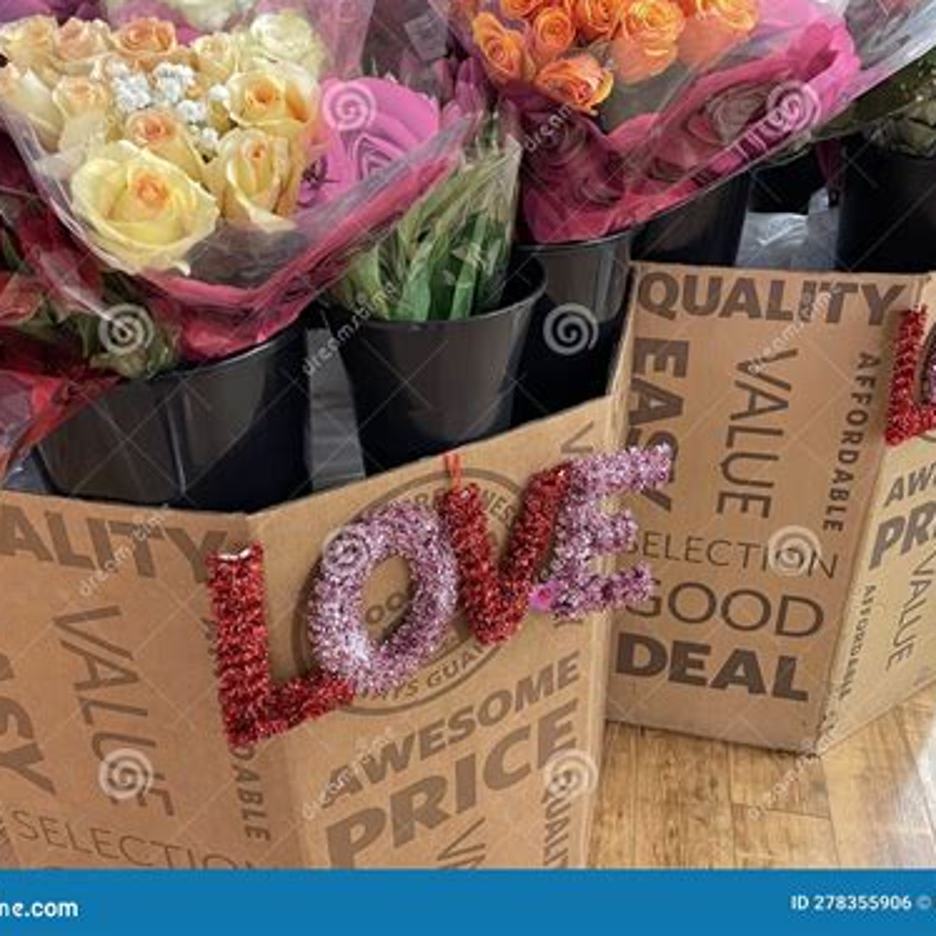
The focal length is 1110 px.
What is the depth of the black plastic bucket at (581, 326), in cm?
92.7
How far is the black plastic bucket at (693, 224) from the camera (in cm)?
104.3
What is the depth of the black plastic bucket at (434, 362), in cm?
79.3
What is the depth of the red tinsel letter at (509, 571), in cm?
82.8
